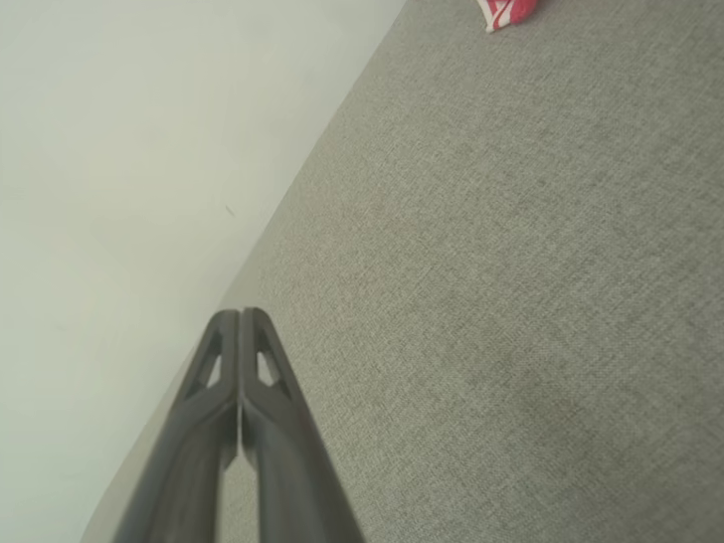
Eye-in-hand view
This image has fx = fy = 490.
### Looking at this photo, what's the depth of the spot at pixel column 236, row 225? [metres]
~0.615 m

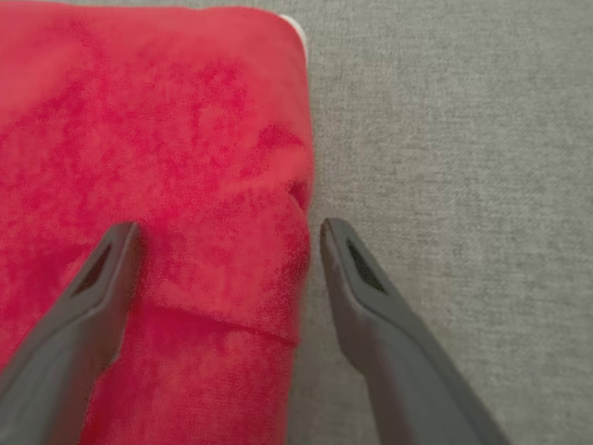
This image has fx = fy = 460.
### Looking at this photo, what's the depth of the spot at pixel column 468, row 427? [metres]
~0.066 m

